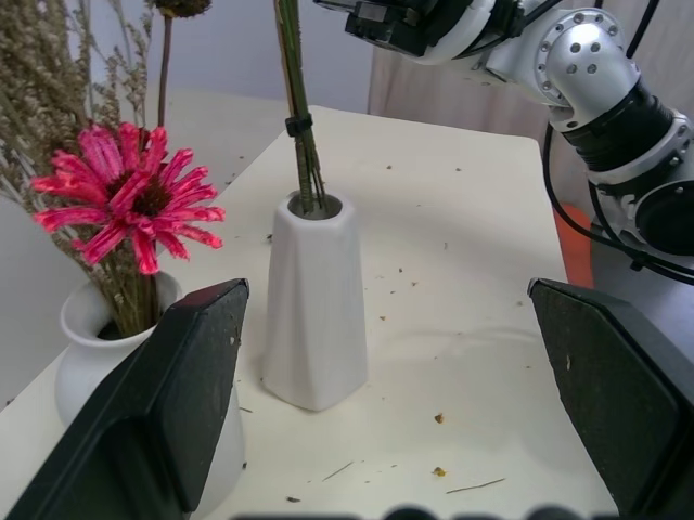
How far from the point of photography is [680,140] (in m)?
0.267

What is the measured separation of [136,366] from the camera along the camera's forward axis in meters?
0.065

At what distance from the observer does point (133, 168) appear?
147mm

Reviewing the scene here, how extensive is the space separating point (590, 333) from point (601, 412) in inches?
0.55

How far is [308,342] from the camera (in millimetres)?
251

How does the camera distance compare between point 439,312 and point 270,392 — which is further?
point 439,312

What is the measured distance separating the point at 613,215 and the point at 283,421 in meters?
0.281

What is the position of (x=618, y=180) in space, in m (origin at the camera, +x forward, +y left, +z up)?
(0.289, -0.186, 0.057)

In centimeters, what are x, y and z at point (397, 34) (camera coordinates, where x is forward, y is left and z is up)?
(21.0, -2.5, 11.4)

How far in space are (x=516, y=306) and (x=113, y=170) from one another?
33.6cm

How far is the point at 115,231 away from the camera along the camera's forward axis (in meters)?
0.137

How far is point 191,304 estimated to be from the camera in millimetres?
81

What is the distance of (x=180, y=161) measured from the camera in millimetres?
158

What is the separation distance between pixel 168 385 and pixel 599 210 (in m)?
0.349

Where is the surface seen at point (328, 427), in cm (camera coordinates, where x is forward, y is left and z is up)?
(28.2, 1.3, -10.9)

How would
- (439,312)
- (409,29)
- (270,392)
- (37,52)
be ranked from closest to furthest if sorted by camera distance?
(37,52)
(409,29)
(270,392)
(439,312)

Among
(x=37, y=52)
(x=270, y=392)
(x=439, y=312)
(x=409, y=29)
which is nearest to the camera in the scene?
(x=37, y=52)

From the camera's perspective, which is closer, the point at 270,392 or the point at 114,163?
the point at 114,163

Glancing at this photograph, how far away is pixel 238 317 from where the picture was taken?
3.73 inches

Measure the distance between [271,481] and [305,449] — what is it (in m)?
0.028

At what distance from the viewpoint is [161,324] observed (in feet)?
0.243

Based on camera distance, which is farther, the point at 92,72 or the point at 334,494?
the point at 334,494

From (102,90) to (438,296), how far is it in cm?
30.2
